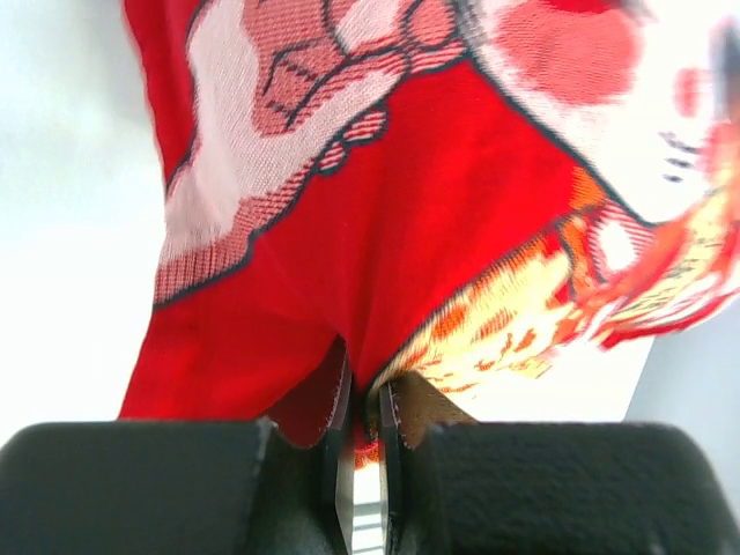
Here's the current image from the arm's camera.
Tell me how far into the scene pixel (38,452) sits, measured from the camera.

33 mm

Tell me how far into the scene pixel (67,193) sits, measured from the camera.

279 mm

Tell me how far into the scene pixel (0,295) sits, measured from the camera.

274 mm

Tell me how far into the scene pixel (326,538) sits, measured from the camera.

71 mm

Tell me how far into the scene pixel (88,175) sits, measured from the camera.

282 mm

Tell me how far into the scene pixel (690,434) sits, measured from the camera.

762 mm

